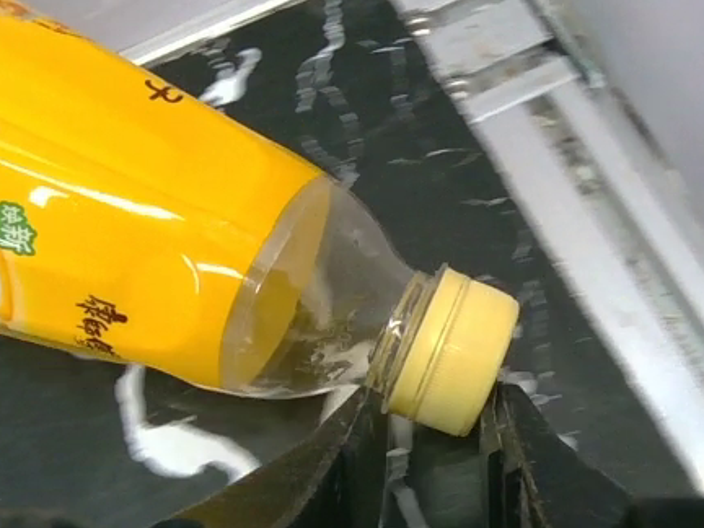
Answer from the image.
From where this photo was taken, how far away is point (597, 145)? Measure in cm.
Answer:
Around 20.2 cm.
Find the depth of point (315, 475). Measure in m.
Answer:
0.092 m or so.
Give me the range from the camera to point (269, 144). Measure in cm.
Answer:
13.5 cm, roughly.
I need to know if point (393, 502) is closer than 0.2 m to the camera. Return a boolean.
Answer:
True
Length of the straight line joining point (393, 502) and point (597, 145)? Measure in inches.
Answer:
The distance is about 4.6 in.
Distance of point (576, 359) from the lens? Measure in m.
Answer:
About 0.162 m from the camera.
